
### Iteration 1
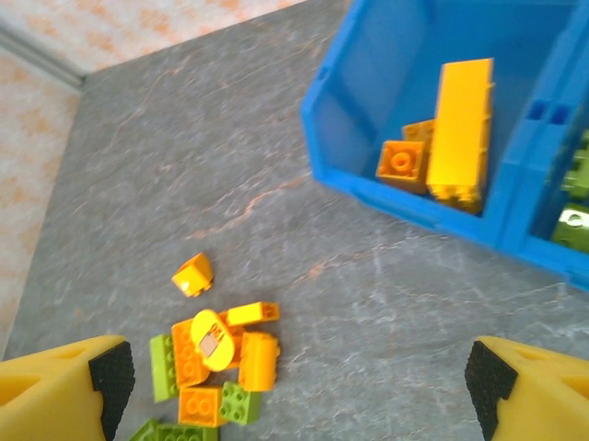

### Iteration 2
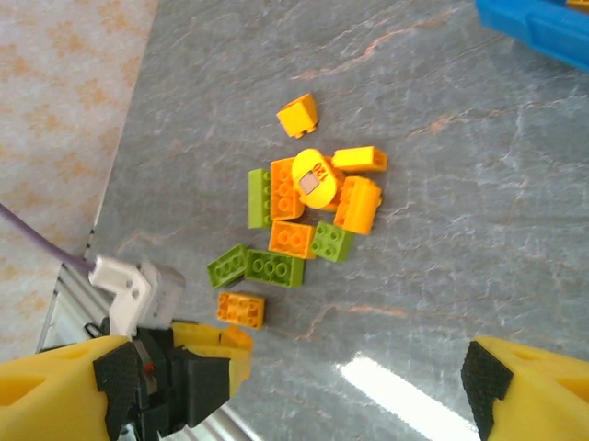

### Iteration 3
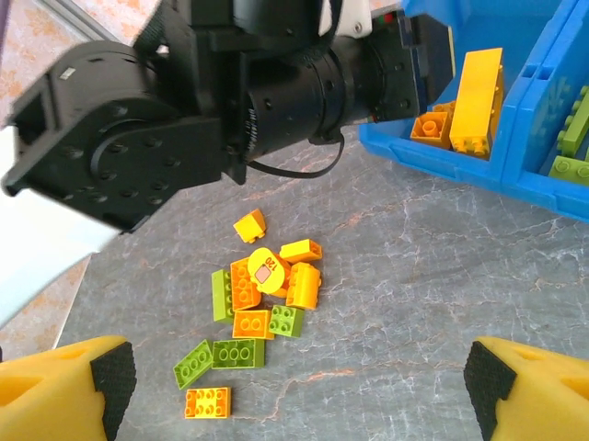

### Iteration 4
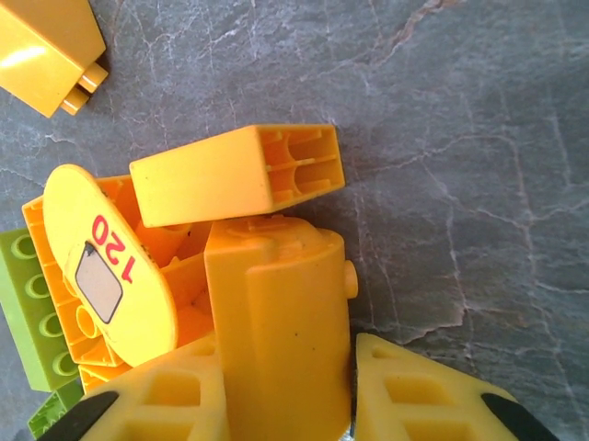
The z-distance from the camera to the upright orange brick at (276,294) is seven centimetres.
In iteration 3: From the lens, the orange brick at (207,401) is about forty-two centimetres away.
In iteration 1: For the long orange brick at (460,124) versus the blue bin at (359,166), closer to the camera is the long orange brick.
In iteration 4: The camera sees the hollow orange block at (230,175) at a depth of seven centimetres.
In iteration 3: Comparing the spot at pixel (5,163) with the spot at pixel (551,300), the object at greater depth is the spot at pixel (551,300).
